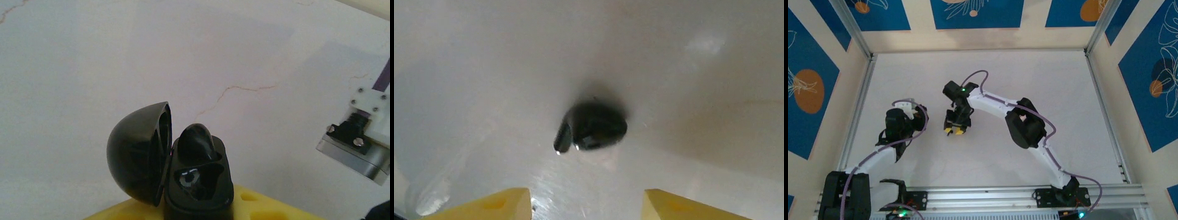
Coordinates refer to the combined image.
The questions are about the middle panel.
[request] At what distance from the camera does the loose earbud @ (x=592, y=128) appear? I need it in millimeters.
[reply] around 94 mm
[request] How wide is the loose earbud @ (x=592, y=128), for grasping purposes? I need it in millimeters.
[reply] around 15 mm
